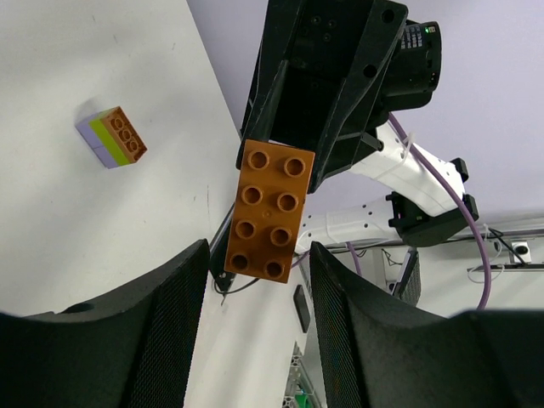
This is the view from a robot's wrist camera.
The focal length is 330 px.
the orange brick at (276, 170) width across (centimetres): 3
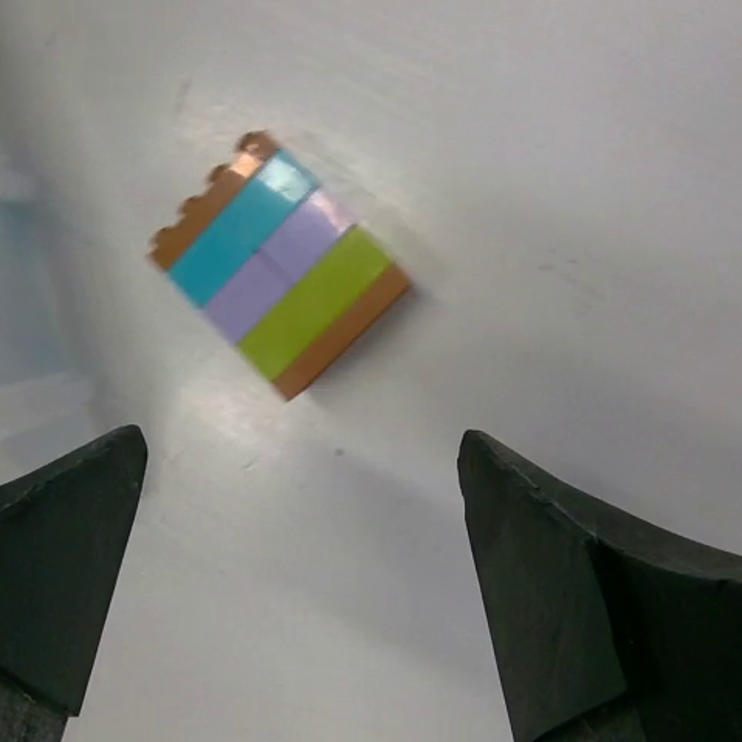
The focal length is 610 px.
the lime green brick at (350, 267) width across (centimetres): 2
